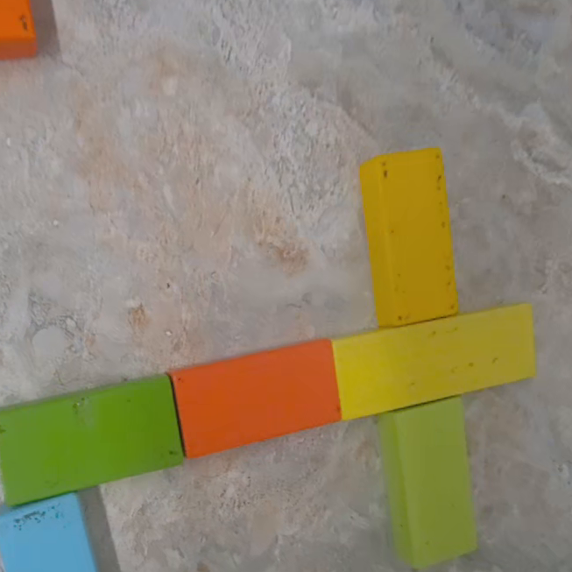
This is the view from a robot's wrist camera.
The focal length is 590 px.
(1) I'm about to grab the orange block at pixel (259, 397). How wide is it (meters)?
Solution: 0.03m
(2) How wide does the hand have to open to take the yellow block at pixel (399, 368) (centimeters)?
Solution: 3cm
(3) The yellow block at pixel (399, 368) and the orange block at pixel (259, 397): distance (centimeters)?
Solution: 6cm
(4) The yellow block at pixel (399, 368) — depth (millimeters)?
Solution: 232mm
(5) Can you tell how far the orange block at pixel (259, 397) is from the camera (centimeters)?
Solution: 21cm
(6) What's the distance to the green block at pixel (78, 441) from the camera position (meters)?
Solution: 0.20m
